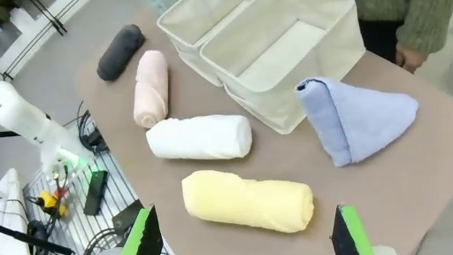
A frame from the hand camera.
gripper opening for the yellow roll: 8cm
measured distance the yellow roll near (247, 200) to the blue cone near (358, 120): 22cm
